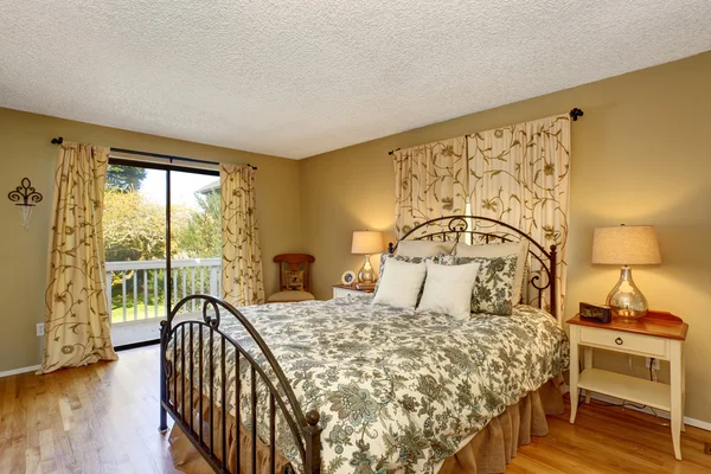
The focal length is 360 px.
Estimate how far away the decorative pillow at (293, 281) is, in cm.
513.7
